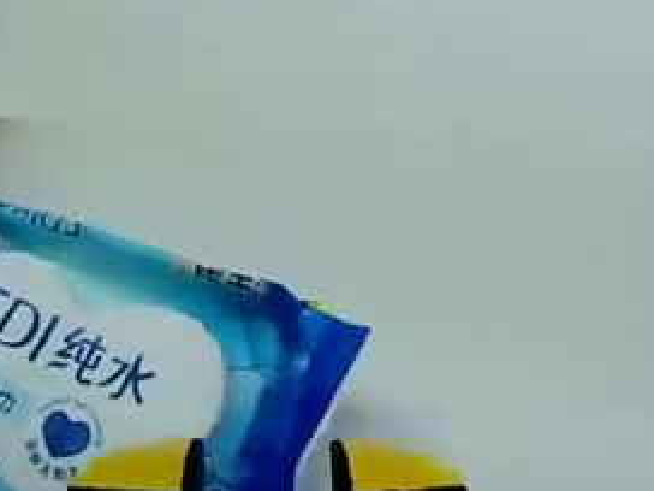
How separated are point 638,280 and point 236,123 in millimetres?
201

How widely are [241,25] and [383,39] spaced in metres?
0.09

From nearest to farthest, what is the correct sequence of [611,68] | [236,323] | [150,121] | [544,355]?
[236,323], [544,355], [150,121], [611,68]

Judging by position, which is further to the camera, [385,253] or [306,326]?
[385,253]

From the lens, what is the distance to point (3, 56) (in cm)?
30.5

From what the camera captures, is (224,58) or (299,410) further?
(224,58)

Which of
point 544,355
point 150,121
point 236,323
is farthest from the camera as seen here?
point 150,121

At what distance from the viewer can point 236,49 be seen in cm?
28.3

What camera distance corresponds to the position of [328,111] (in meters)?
0.25

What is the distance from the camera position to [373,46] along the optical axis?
0.919ft

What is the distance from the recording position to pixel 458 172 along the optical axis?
22.2 centimetres

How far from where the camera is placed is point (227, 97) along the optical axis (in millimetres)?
256

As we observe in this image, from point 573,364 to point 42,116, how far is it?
298 millimetres

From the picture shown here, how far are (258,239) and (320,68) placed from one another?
0.389ft

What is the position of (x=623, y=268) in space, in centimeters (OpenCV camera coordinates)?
(12.7, 1.1, 19.0)

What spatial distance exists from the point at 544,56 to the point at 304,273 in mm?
208

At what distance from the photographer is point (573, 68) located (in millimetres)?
269

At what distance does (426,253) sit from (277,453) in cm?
10.5

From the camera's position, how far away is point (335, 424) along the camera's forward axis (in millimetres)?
160

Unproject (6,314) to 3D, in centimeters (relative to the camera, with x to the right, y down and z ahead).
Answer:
(-10.4, 2.4, 14.2)

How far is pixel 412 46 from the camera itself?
0.28m

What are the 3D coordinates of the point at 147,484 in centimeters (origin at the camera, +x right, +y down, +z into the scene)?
(-3.3, 4.6, 8.5)

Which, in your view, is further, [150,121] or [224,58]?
[224,58]
